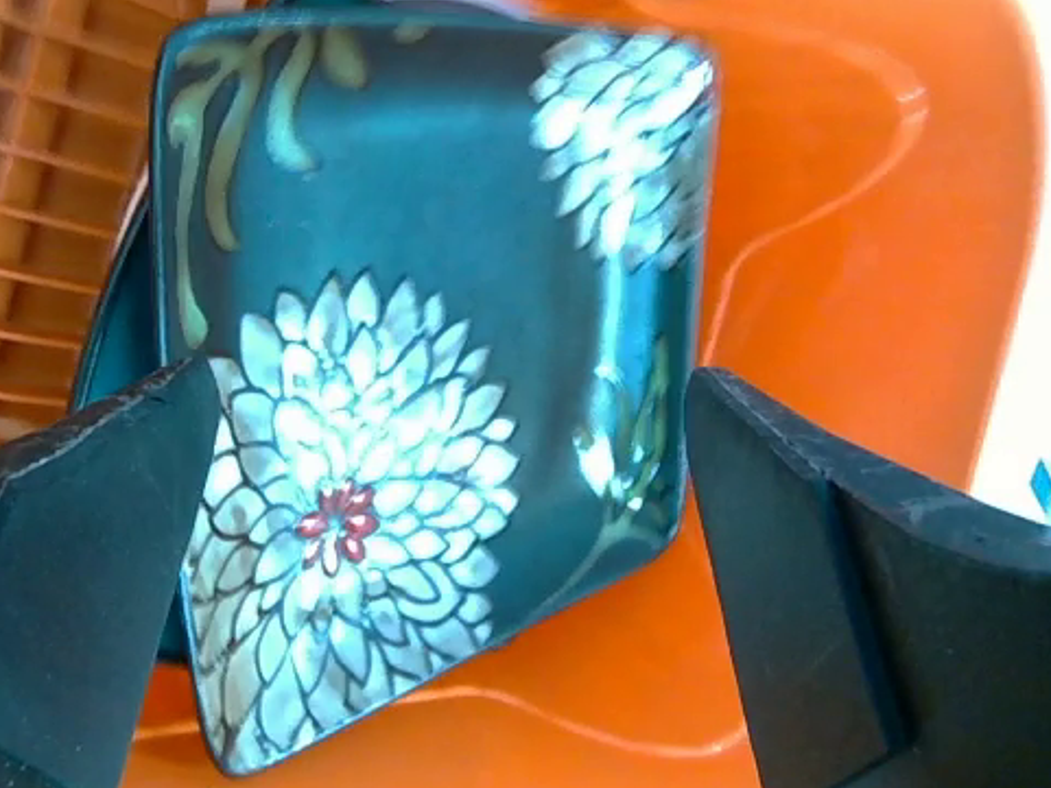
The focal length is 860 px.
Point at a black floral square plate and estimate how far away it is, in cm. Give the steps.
Pixel: (429, 223)
Edges: (432, 14), (432, 675)
Size in pixels = 675 - 14 = 661 px
Actual size ≈ 19.0 cm
Depth = focal length * actual size / size in pixels = 860 * 19.0 / 661 = 24.7 cm
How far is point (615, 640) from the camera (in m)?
0.32
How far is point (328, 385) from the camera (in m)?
0.22
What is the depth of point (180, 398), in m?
0.13
